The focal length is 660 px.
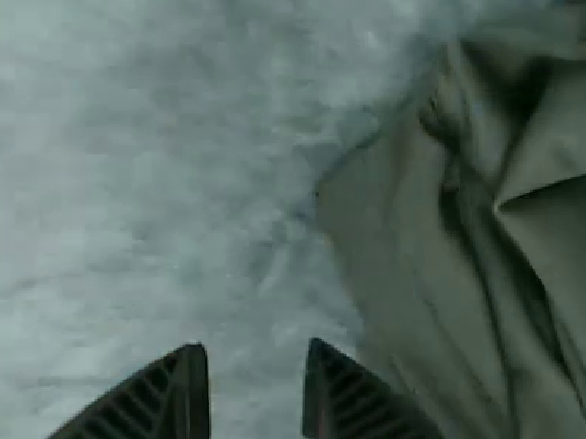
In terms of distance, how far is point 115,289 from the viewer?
0.702 feet

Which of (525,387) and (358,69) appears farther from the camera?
(358,69)

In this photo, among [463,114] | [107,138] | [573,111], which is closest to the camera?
[573,111]

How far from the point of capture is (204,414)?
0.404ft

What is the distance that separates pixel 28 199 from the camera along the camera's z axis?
0.215m

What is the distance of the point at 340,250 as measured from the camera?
215 mm

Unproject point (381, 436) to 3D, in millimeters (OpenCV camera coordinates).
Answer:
(14, 34, 103)

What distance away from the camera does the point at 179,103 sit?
218 mm

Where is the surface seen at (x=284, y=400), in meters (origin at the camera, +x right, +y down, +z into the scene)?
(-0.003, 0.059, 0.213)

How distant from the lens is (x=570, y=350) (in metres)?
0.179

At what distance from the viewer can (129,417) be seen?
10.6 centimetres

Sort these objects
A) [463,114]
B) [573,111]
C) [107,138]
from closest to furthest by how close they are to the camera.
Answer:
[573,111]
[463,114]
[107,138]

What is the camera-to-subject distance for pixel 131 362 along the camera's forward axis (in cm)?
21.3

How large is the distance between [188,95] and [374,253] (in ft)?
0.261

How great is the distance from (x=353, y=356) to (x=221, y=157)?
0.256 feet

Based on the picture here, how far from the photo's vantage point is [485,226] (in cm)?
19.5

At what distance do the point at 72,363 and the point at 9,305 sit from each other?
2.9 centimetres

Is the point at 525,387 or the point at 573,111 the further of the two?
the point at 525,387

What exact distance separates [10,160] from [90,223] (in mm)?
34

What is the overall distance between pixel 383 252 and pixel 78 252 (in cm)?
9.9

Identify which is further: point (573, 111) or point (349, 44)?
point (349, 44)

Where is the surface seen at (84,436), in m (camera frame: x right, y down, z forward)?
(-0.032, 0.034, 0.099)
